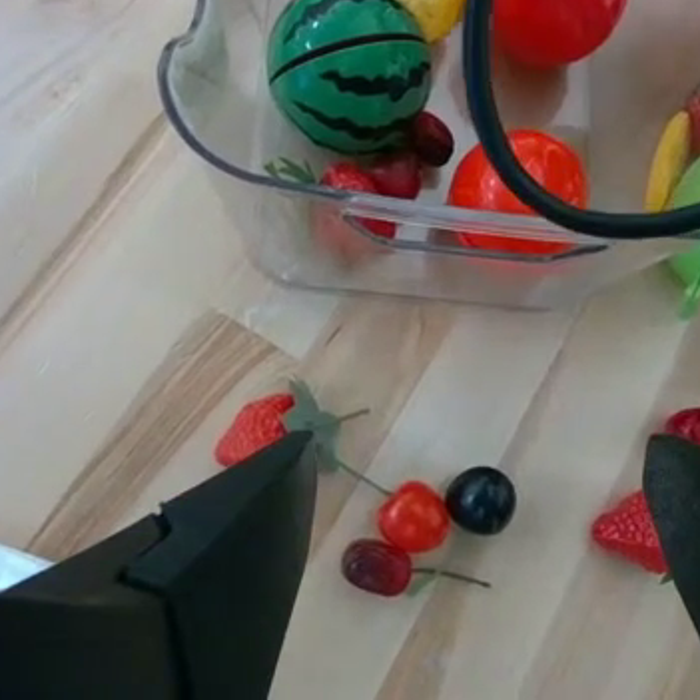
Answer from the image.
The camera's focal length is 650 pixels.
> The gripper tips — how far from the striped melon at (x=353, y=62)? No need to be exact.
Roughly 16 centimetres.
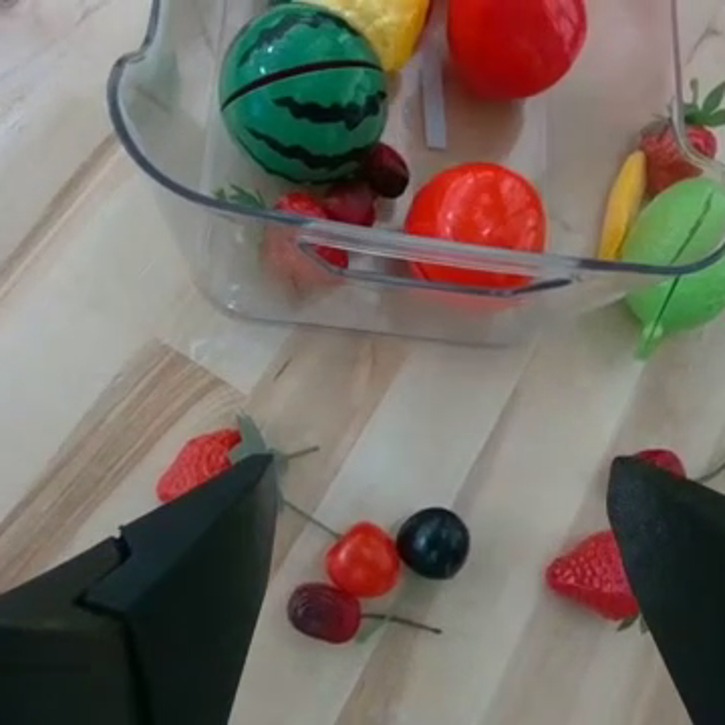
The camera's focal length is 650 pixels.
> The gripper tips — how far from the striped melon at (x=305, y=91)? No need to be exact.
Roughly 16 centimetres.
